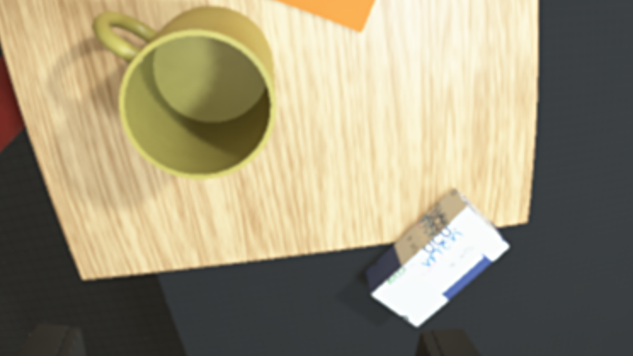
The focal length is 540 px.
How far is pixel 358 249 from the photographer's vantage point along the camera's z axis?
45.3 cm

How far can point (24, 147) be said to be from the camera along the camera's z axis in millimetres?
1151

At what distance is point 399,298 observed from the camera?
0.437m

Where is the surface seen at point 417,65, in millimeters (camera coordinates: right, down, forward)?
(75, -82, 386)

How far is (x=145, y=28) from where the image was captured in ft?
1.088

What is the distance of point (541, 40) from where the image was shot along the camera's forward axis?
0.384 metres

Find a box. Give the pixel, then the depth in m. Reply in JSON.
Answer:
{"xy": [436, 258], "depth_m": 0.421}

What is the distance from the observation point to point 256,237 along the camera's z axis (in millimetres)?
439

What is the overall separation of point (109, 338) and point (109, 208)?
1.184 metres

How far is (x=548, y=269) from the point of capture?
1.585 ft

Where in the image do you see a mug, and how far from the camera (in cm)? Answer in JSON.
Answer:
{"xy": [194, 89], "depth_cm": 37.5}

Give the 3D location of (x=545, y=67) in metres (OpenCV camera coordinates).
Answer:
(0.180, -0.087, 0.394)

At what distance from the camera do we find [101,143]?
390 millimetres
